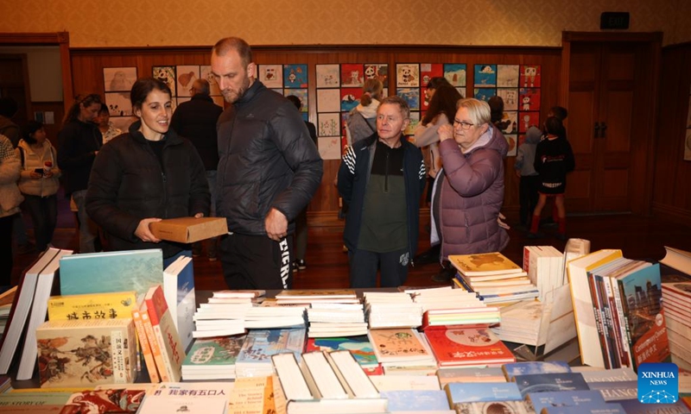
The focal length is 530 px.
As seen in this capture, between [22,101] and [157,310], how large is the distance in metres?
11.6

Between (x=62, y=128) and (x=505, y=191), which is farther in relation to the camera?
(x=505, y=191)

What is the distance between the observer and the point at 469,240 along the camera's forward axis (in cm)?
291

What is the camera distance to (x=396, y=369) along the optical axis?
1.46 metres

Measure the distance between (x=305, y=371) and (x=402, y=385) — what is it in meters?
0.26

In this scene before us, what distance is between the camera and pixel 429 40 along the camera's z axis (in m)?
6.95

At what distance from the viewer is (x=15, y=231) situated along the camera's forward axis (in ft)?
19.2

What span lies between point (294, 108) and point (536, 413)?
1.69m

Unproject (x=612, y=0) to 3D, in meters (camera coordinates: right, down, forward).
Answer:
(3.66, -2.83, 7.20)

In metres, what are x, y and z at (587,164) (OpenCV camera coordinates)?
(3.49, -0.62, 7.57)

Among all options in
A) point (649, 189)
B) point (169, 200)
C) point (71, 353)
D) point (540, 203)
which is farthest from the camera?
point (649, 189)

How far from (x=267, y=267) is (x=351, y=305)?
32.1 inches

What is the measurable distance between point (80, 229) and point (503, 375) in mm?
4347

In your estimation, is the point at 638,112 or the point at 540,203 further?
the point at 638,112

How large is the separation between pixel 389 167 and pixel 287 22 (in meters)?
4.43

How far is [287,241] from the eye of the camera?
2492mm

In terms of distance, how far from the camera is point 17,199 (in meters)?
3.99

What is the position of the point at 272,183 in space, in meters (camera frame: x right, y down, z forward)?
(-0.34, -0.11, 2.44)

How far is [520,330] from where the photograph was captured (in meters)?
1.68

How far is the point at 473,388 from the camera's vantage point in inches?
50.6

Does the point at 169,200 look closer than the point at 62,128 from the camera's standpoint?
Yes

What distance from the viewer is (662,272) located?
178 cm

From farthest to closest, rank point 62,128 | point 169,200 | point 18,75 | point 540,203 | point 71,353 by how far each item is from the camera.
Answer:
point 18,75
point 540,203
point 62,128
point 169,200
point 71,353
